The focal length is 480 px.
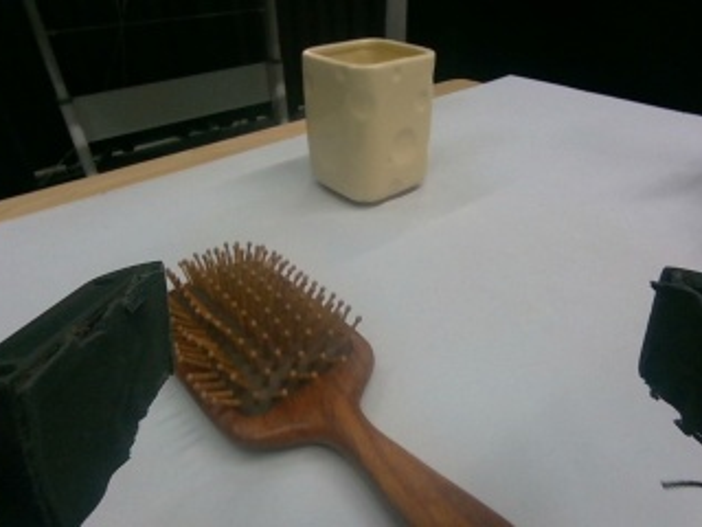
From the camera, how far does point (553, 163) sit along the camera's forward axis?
453 mm

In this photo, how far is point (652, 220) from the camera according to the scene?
0.363 m

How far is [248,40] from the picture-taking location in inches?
69.42

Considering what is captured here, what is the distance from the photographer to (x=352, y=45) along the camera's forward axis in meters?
0.393

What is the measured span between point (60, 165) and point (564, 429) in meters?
1.860

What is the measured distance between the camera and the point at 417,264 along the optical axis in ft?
1.052

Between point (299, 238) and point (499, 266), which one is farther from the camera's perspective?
point (299, 238)

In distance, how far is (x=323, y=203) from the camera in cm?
39.6

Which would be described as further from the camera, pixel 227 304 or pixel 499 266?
pixel 499 266

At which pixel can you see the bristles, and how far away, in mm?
(259, 319), 231 mm

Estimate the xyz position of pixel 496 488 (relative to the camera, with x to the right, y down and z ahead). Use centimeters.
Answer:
(6.0, 9.2, 19.2)

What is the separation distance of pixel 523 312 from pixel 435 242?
0.088 m

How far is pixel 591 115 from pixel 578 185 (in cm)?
20.8

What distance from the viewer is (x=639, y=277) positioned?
1.001 ft

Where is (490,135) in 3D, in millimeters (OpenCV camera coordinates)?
(153, -141, 517)

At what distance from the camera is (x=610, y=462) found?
0.200 metres

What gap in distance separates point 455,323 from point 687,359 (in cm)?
19.6

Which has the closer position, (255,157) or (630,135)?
(255,157)
